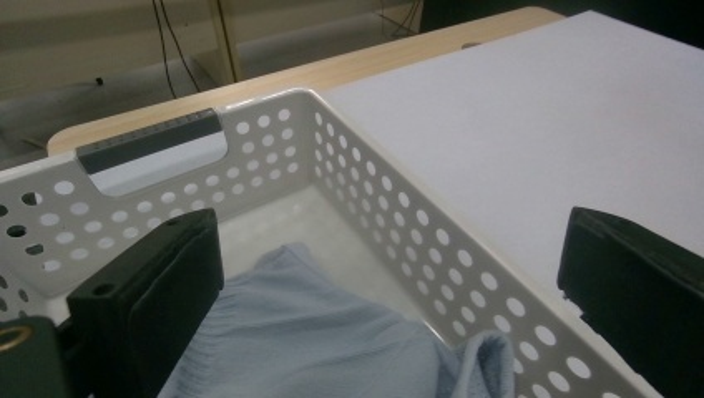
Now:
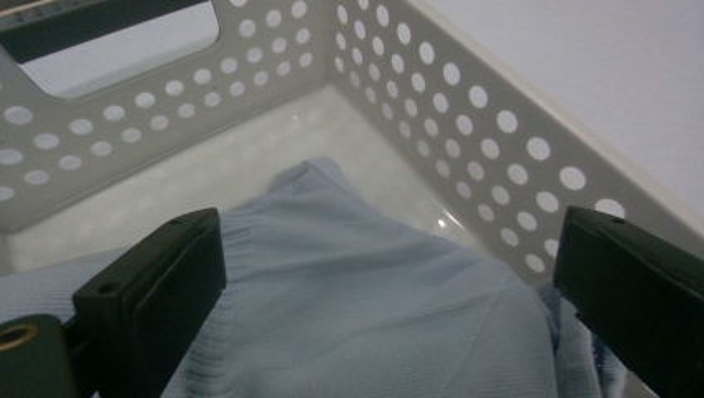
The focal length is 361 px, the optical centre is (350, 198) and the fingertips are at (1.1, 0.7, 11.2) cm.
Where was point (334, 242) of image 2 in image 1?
[298, 307]
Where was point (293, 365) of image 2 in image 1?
[251, 394]
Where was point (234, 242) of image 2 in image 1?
[222, 306]
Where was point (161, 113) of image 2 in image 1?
[179, 207]
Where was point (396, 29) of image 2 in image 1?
[351, 150]
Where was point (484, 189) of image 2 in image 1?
[418, 269]
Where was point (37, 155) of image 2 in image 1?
[84, 236]
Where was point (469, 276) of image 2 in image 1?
[391, 330]
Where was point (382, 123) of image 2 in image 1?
[349, 217]
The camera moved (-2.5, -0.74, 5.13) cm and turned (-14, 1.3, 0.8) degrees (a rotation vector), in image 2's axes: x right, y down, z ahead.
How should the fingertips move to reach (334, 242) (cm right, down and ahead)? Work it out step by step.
Match in image 1: (298, 307)
Lens distortion: small
Corrected for the turn = (298, 307) rotated by (14, -1.3, -0.8) degrees = (293, 217)
Parallax in x = 293 - 334 = -41 px
Pixels from centre = 293 - 350 = -57 px
Depth = (focal length × move right - pixels from centre × move ahead) / parallax = (361 × (-2.5) - (-57) × 5.13) / (-41) = (-902.5 - (-292.41)) / (-41) = -610.09 / (-41) = 14.9 cm
Right of the camera = (x - centre x) × depth / focal length = (334 - 350) × 14.9 / 361 = -0.7 cm
Down from the camera = (y - centre y) × depth / focal length = (242 - 198) × 14.9 / 361 = 1.8 cm
Offset = (right, down, depth) - fingertips = (-0.7, 1.8, 14.9) - (1.1, 0.7, 11.2) = (-1.8, 1.1, 3.7) cm
Between the fingers? no
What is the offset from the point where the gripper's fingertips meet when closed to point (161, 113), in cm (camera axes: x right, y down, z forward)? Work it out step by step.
Match in image 1: (179, 207)
Lens distortion: small
Corrected for the turn = (179, 207) rotated by (14, -1.3, -0.8) degrees = (164, 120)
Parallax in y = 120 - 113 = 7 px, too small to triangulate
Depth ≈ 18.2 cm
Right of the camera = (x - centre x) × depth / focal length = (161 - 350) × 18.2 / 361 = -9.5 cm
Down from the camera = (y - centre y) × depth / focal length = (113 - 198) × 18.2 / 361 = -4.3 cm
Offset = (right, down, depth) - fingertips = (-9.5, -4.3, 18.2) - (1.1, 0.7, 11.2) = (-10.6, -5.0, 7.0) cm
Between the fingers? no
